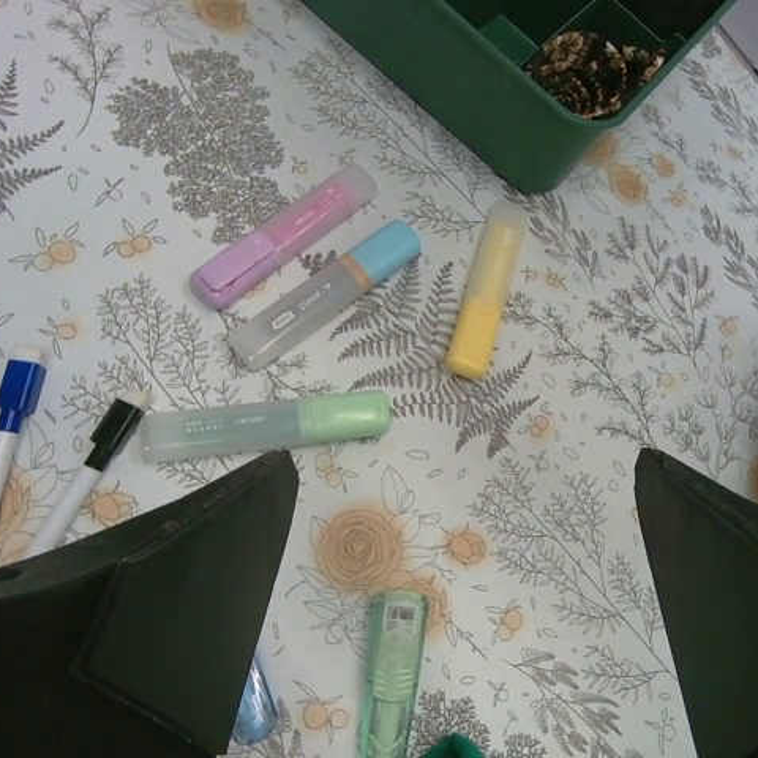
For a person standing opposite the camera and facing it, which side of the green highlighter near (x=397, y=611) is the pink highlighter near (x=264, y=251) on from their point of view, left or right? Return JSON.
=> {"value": "right"}
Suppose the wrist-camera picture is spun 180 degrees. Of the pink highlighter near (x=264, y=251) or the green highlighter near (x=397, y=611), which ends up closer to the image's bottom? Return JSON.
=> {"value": "the pink highlighter"}
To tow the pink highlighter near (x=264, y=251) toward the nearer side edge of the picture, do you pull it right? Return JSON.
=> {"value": "no"}
